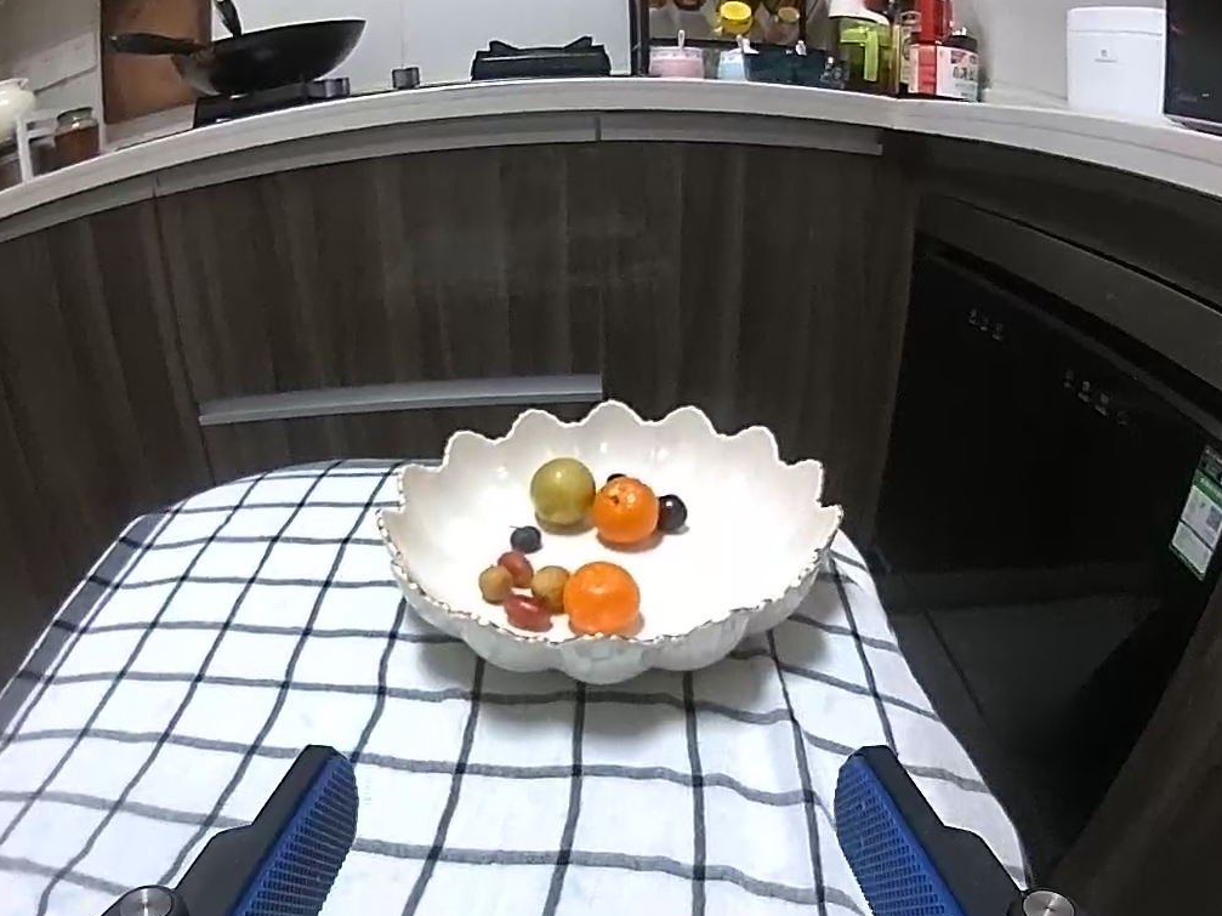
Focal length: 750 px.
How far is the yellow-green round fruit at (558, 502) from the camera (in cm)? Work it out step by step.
Real size: about 5.2 cm
Edges: (552, 529), (571, 457)
Apparent size = sqrt((571 - 552)^2 + (529 - 457)^2) = 74 px
Depth = focal length * real size / apparent size = 750 * 5.2 / 74 = 52.7 cm
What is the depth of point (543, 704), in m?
0.405
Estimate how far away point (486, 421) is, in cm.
100.0
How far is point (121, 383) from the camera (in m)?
0.935
